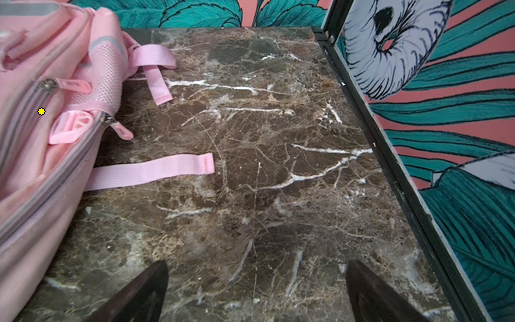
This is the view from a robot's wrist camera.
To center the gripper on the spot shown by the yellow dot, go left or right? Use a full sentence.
In this image, the spot shown by the yellow dot sits on the gripper's left.
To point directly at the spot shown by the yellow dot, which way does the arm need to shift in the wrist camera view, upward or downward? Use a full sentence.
In this camera frame, the fingers aim at the spot shown by the yellow dot once they move up.
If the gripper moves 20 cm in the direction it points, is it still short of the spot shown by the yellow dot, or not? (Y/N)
N
